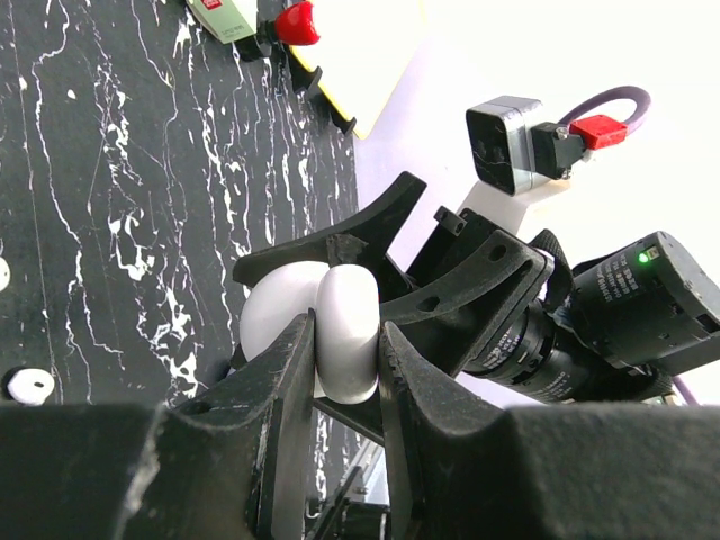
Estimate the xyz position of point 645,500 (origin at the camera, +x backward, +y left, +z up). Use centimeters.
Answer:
(-3.2, -2.2, -1.7)

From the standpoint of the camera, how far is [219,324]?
0.355 metres

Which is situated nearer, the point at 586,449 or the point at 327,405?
the point at 586,449

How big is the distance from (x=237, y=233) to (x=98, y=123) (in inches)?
6.08

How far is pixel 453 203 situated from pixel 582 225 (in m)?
0.209

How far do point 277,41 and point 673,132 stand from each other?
613 mm

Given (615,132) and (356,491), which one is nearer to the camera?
(615,132)

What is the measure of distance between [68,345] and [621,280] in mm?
283

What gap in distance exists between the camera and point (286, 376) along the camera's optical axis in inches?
3.65

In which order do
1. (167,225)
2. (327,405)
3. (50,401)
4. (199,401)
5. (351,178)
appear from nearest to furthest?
(199,401) → (327,405) → (50,401) → (167,225) → (351,178)

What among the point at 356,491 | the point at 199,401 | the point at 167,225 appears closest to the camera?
the point at 199,401

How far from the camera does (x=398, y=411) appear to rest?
0.086m

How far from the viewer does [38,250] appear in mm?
213

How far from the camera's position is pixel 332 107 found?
2.129 ft

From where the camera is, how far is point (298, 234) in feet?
1.704

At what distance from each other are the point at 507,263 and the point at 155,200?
0.766ft

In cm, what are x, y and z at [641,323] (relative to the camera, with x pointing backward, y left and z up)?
(-21.2, -14.1, -2.4)

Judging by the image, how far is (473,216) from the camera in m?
0.215

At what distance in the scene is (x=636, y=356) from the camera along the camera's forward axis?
222 mm

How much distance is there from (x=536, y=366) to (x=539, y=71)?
639 millimetres

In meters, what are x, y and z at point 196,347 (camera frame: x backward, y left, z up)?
(-0.324, 0.115, -0.054)

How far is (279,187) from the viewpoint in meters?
0.476

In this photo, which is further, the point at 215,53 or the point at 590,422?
the point at 215,53
